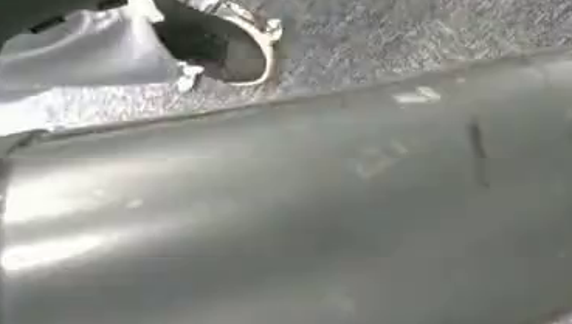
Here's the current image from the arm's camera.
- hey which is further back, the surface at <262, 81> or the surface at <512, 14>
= surface at <262, 81>
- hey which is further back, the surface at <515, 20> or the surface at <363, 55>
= surface at <363, 55>
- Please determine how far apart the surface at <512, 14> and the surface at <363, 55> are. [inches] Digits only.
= 8.0
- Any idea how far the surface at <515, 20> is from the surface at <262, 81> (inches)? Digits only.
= 14.9
